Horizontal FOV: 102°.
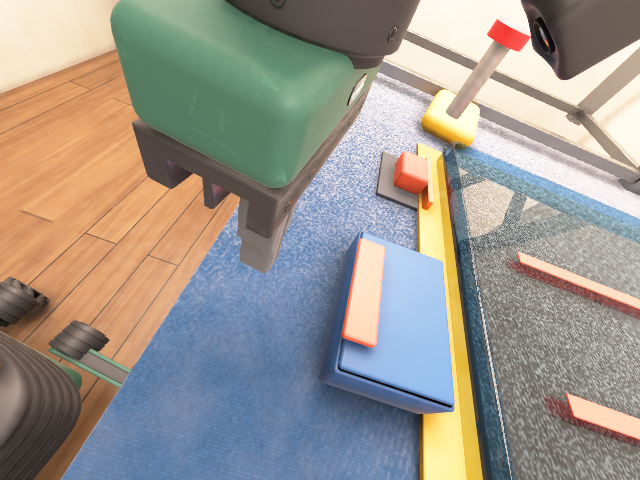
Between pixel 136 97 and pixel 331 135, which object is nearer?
pixel 136 97

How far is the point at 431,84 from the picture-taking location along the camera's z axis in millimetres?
715

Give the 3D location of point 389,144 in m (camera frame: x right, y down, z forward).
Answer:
(0.147, -0.202, 0.547)

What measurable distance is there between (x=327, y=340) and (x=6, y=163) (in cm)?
155.5

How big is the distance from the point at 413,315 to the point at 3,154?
1.672 meters

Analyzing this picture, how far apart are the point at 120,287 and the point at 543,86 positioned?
2.122 meters

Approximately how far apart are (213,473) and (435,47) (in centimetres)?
134.6

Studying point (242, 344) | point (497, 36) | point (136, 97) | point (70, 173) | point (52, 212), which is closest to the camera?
point (136, 97)

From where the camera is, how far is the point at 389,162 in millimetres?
491

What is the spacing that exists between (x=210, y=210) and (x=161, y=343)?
3.467 ft

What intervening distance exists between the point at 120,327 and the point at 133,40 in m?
1.043

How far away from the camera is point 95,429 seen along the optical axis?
0.615 feet

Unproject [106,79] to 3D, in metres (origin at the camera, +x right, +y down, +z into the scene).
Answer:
(-1.252, -0.941, 1.517)

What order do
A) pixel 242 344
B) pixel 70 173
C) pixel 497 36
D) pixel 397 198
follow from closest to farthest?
pixel 242 344 → pixel 497 36 → pixel 397 198 → pixel 70 173

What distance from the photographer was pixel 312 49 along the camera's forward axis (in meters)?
0.065

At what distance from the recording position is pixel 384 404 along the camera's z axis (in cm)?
25.2

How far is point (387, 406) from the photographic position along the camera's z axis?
0.825ft

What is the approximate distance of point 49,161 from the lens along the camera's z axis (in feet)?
3.632

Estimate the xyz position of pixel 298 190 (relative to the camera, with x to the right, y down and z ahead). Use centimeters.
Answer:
(-0.7, -1.7, 9.0)

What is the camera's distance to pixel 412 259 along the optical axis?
29.7cm

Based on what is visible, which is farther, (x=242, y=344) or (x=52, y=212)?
(x=52, y=212)

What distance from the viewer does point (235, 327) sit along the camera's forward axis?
25.4cm

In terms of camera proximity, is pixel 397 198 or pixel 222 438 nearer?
pixel 222 438
